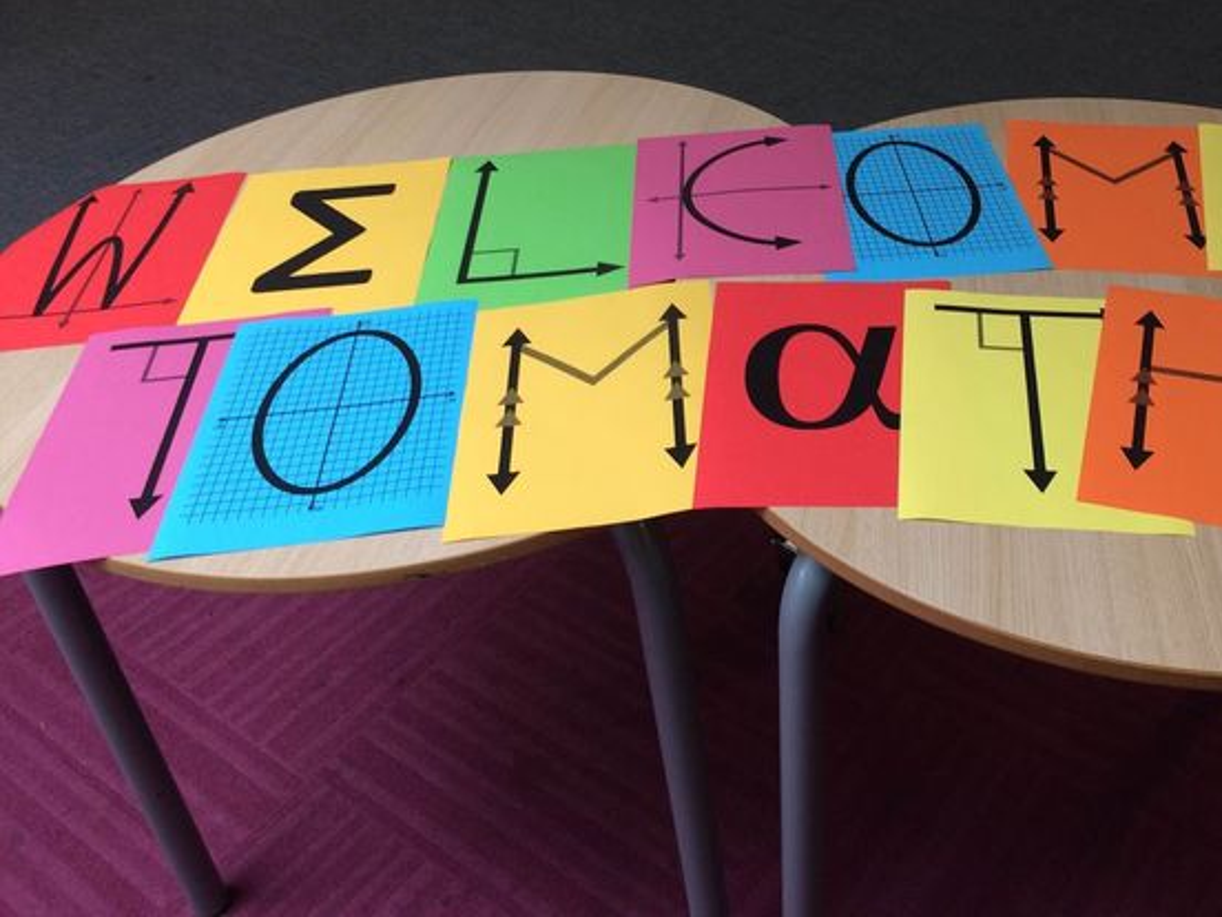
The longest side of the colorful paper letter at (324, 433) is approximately 0.32 m.
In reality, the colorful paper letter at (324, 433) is 0.20 m wide.
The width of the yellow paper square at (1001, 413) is 0.21 m.
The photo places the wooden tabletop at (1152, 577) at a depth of 1.57 m.
